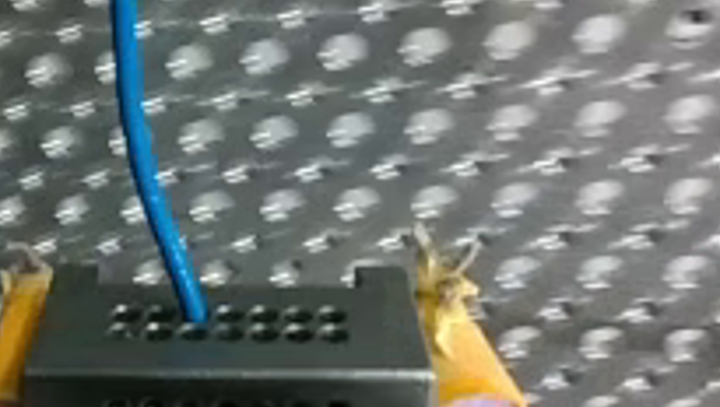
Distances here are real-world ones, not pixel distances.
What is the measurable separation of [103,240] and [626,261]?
14.4 centimetres

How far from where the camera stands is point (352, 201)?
28.1cm

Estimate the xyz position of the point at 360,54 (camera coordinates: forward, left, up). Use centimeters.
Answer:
(26.7, 0.0, 3.7)

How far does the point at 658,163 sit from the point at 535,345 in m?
0.06

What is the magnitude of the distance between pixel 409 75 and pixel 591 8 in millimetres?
45

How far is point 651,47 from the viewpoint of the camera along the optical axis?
0.875ft

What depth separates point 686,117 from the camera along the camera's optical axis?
0.907 feet

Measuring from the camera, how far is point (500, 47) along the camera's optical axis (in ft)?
0.87

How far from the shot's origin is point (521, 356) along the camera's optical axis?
0.31 metres

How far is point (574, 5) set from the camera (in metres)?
0.26

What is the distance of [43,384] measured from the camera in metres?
0.10

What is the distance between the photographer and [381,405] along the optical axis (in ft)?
0.35

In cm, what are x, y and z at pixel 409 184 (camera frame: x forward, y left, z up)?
(27.8, -1.3, 0.5)

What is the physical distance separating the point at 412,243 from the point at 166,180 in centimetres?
6.8
